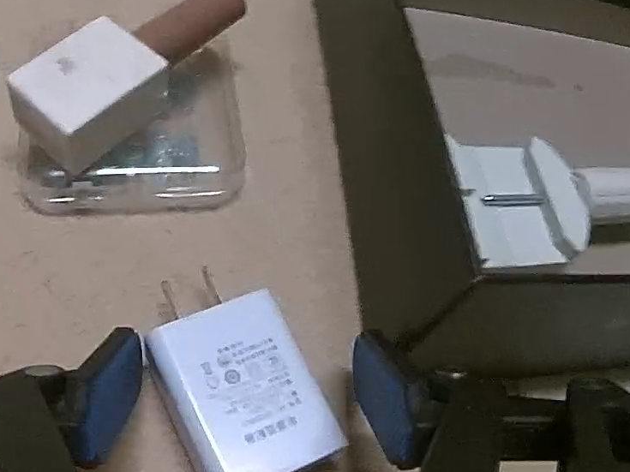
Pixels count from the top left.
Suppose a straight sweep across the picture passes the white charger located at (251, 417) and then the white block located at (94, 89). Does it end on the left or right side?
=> Left.
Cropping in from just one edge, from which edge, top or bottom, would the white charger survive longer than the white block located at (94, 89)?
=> Top.
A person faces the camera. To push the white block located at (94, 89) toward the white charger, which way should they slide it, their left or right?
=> Left.
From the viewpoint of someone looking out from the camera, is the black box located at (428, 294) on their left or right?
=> Right.
